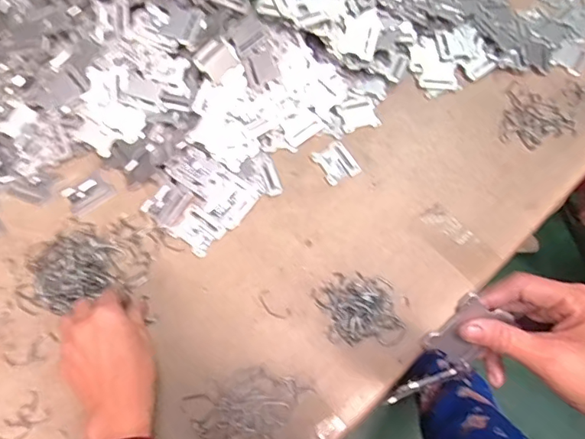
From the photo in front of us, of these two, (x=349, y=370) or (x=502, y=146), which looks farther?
(x=502, y=146)

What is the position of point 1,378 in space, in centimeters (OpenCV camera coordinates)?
(-27.7, 15.1, 48.2)

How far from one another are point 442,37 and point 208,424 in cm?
55.8

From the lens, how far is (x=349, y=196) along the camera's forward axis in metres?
0.572

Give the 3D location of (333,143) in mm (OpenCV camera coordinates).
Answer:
(51, -93, 603)

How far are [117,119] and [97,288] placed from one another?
204 mm

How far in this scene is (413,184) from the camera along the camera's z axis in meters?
0.580

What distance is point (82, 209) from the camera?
564 millimetres

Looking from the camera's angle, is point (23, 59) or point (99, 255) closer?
point (99, 255)

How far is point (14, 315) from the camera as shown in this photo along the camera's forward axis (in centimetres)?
50.9

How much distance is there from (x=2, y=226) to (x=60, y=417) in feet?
0.736

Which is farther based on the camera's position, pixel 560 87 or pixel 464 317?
pixel 560 87

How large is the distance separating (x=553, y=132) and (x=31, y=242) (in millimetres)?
628

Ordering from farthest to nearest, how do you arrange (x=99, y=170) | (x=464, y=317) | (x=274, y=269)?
(x=99, y=170)
(x=274, y=269)
(x=464, y=317)

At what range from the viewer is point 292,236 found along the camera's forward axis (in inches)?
21.68

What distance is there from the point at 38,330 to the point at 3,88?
305mm

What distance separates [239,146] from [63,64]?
23.9 cm

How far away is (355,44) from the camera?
63.6 centimetres

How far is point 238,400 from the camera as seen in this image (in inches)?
18.47

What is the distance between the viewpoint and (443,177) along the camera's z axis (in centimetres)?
58.3

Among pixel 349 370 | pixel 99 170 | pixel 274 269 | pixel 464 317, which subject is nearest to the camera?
pixel 464 317

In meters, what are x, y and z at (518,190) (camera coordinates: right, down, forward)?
(0.264, -0.034, 0.576)

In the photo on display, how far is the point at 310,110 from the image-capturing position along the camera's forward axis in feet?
1.999
